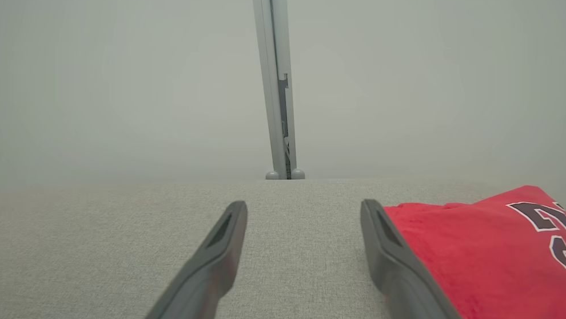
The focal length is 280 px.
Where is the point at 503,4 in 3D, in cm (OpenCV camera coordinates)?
(47.7, -33.5, 59.5)

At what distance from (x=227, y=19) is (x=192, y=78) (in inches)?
6.55

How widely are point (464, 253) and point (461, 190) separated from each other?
0.246 m

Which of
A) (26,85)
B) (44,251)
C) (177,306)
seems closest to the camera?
(177,306)

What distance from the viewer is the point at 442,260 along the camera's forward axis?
0.772ft

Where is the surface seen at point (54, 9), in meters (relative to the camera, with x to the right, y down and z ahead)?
(-0.548, -0.358, 0.711)

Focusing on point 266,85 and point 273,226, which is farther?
point 266,85

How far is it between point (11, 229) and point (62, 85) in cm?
49.0

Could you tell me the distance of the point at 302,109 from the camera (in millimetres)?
750

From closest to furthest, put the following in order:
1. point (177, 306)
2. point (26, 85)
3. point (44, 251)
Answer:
point (177, 306) → point (44, 251) → point (26, 85)

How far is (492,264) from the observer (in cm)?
22.1

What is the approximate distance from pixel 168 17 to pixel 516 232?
30.29 inches

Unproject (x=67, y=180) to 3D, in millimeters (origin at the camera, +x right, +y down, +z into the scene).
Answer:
(-673, 67, 902)

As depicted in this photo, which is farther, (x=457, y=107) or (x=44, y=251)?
(x=457, y=107)

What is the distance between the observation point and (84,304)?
0.283 metres

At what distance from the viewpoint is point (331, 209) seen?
1.326 ft

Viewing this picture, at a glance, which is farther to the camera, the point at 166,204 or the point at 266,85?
the point at 266,85

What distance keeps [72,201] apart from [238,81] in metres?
0.437

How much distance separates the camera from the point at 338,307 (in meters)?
0.256

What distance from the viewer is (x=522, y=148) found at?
0.706 m

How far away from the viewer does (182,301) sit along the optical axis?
0.216 ft

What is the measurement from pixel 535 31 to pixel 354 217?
0.631 m

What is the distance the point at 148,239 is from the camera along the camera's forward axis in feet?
1.216
